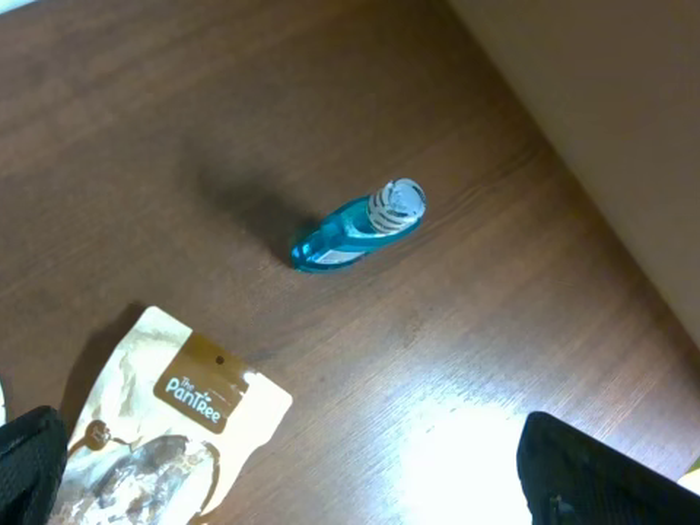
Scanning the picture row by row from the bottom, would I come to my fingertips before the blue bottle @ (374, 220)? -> yes
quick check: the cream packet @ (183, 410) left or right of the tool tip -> left
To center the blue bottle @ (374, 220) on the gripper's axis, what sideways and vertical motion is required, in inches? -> right 2.2 inches and down 1.6 inches
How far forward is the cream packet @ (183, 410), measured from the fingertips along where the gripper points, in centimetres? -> ~22.9 centimetres
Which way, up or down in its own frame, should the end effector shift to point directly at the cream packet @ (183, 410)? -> down
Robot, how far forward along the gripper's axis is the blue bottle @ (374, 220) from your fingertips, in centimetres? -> ~24.3 centimetres
